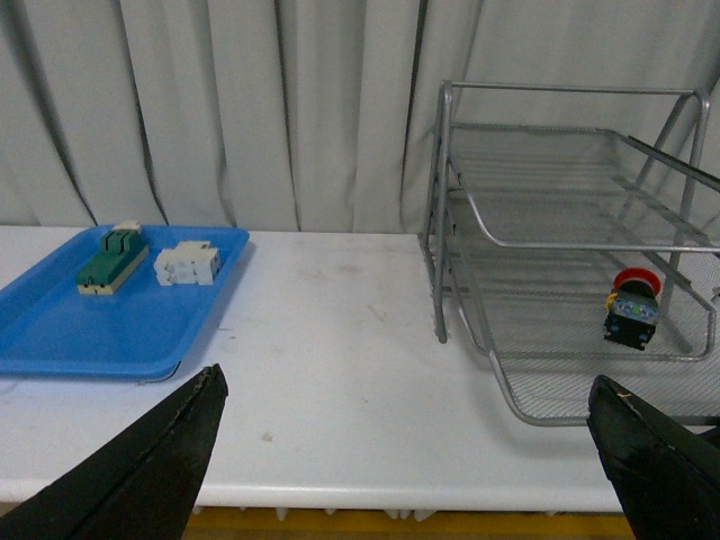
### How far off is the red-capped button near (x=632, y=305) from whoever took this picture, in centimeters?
Roughly 37.7 cm from the viewpoint.

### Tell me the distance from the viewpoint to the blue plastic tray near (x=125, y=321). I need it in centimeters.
It's about 54.3 cm away.

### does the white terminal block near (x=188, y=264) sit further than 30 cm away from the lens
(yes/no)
Yes

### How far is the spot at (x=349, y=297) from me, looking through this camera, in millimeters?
It's about 595 mm away.

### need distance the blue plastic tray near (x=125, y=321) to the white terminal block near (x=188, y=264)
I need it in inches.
About 4.3 in, straight-line.

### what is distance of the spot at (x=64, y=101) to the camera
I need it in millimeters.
Maybe 624 mm.

